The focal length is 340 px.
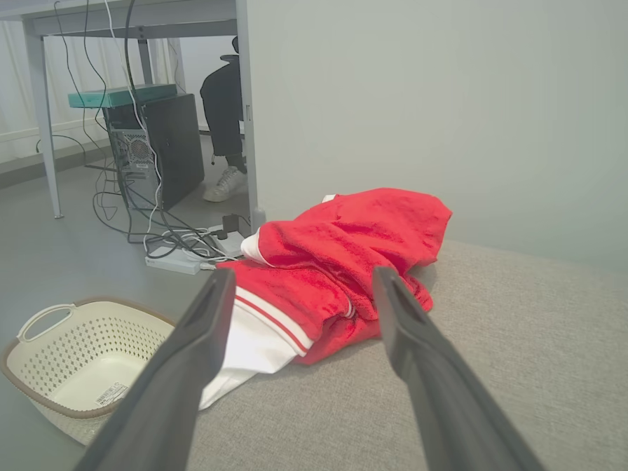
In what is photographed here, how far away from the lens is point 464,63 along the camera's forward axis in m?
0.652

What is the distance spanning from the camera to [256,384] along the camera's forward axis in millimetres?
275

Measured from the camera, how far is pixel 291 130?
81.8cm

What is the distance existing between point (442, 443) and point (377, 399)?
0.221 metres

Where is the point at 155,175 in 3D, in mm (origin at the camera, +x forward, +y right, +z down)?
(1331, -614, -232)

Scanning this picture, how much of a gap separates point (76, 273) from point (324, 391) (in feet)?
3.536

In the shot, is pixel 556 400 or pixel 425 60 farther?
pixel 425 60

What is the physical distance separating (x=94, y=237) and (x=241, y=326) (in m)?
1.221

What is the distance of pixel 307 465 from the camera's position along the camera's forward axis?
0.219m

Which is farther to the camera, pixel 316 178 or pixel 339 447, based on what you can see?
pixel 316 178

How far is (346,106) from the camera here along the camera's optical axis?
754 mm

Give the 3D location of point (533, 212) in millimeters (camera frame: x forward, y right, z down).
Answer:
(699, 446, -48)

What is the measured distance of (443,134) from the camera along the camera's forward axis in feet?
2.328

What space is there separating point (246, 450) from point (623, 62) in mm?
793

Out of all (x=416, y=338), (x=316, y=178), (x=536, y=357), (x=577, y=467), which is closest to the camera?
(x=416, y=338)

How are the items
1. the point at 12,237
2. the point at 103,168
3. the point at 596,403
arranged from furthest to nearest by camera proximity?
the point at 103,168 → the point at 12,237 → the point at 596,403

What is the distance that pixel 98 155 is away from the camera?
6.790ft

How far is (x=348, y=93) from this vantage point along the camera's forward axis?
0.742 m

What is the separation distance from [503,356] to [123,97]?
131.6 cm

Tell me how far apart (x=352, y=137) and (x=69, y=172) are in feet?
6.040

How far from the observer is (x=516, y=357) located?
29.5cm

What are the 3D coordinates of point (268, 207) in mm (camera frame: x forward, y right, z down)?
(924, -122, -74)

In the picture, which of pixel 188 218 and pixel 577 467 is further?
pixel 188 218
